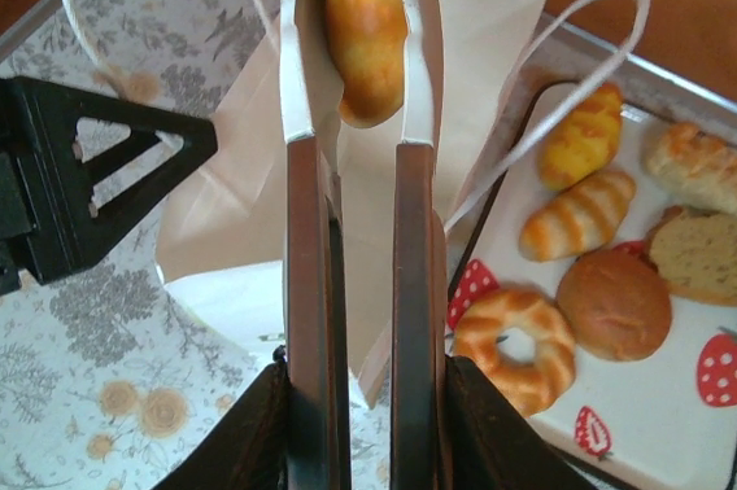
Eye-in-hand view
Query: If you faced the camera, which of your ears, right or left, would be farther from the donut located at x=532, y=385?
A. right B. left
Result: A. right
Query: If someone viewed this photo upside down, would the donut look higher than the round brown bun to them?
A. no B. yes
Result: B. yes
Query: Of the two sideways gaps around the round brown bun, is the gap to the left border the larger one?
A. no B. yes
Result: B. yes
